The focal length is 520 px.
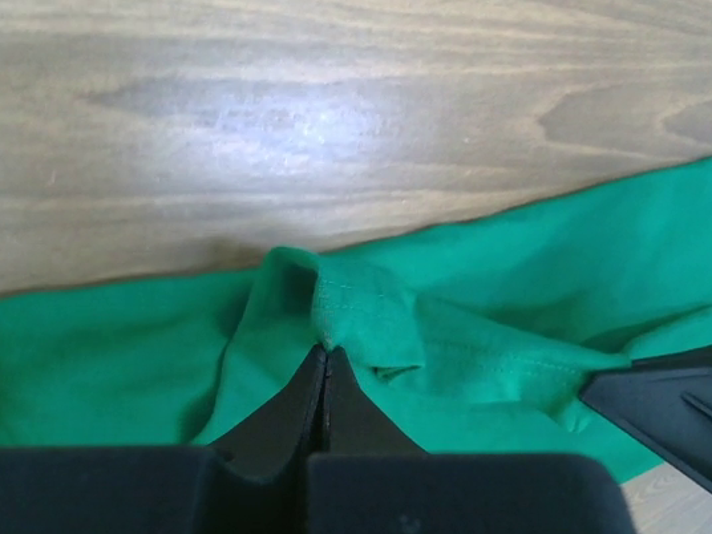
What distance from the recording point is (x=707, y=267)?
35.7cm

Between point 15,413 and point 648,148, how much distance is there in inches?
12.84

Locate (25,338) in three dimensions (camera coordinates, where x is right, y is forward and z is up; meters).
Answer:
(-0.094, 0.145, -0.020)

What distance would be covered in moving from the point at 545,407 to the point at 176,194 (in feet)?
0.523

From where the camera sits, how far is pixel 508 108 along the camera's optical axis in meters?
0.233

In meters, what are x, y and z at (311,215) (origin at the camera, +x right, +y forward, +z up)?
(-0.016, 0.191, 0.019)

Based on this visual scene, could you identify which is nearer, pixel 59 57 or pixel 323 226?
pixel 59 57

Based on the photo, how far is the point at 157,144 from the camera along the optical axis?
0.157 m

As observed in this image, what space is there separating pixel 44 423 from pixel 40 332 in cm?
3.0

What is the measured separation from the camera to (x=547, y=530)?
0.096 ft

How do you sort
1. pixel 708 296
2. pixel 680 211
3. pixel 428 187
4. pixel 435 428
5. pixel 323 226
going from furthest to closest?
pixel 708 296 → pixel 680 211 → pixel 435 428 → pixel 428 187 → pixel 323 226

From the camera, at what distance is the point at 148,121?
0.155 metres

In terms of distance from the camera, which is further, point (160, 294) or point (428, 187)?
point (428, 187)

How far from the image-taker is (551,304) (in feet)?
0.897

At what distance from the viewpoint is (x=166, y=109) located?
157 mm

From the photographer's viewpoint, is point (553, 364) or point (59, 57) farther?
point (553, 364)

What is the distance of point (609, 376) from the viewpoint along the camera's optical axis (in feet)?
0.640

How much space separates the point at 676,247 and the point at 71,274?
341mm

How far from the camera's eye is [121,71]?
148mm

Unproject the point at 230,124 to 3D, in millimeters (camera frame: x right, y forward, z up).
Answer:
(-40, 168, 46)

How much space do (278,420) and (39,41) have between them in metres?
0.120

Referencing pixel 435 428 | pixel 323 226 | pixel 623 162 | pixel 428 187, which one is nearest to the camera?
pixel 323 226

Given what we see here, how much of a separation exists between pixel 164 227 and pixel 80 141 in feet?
0.110
